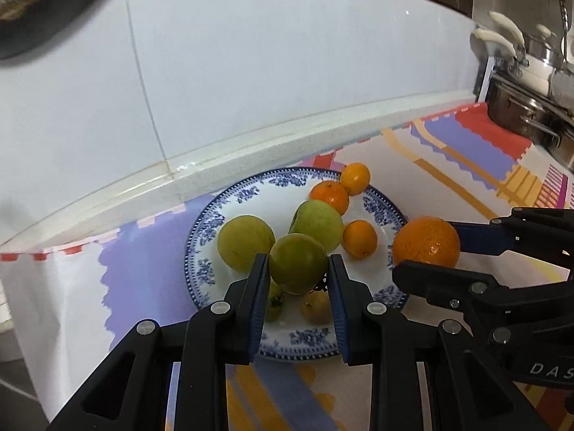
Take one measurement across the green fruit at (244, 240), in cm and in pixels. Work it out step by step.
Physical size ≈ 4.6 cm
Endpoints: (224, 261), (263, 221)
Size in pixels = √((263 - 224)² + (261 - 221)²) = 56 px
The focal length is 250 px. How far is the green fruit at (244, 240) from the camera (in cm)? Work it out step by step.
Depth = focal length · physical size / size in pixels = 250 · 4.6 / 56 = 20.5 cm
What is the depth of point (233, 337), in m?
0.07
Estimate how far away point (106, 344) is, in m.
0.15
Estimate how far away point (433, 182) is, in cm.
30.9
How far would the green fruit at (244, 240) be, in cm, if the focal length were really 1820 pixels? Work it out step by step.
Depth = focal length · physical size / size in pixels = 1820 · 4.6 / 56 = 149.5 cm
